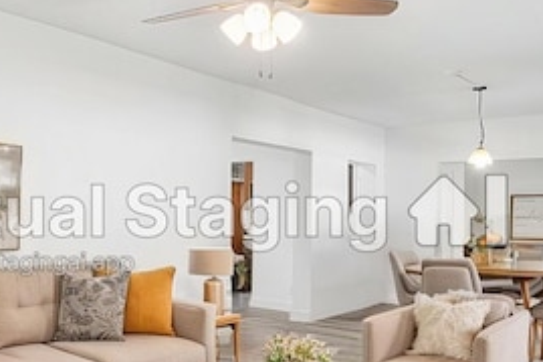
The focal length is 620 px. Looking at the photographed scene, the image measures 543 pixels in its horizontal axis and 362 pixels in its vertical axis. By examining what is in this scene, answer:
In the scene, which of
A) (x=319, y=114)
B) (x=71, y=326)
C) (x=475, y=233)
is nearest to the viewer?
(x=71, y=326)

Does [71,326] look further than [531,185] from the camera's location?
No

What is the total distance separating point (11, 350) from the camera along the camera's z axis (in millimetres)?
3326

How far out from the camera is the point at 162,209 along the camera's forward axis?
17.1 ft

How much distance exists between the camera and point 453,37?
4800 millimetres

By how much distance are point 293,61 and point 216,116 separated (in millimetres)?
945

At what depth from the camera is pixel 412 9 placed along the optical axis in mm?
4164

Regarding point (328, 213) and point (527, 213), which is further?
point (527, 213)

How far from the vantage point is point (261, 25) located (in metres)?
2.91

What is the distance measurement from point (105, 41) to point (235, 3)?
2.08 m

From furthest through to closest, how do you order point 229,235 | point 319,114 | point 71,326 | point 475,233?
point 475,233 > point 319,114 > point 229,235 > point 71,326

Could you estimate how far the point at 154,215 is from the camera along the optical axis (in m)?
5.12

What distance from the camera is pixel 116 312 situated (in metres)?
3.75

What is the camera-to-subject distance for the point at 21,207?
13.4 ft

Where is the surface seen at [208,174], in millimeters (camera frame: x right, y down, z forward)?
(-607, -48, 5743)

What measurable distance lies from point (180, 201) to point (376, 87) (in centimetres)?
241

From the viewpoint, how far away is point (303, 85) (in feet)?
20.8

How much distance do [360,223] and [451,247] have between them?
1.35 metres

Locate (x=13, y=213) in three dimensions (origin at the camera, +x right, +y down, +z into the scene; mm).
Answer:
(-1765, 220, 4011)

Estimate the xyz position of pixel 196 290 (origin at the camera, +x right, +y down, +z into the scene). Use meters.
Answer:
(-0.69, 0.98, 5.45)

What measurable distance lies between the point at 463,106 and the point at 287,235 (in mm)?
2540

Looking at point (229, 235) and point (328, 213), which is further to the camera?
point (328, 213)

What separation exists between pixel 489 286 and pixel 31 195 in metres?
4.71
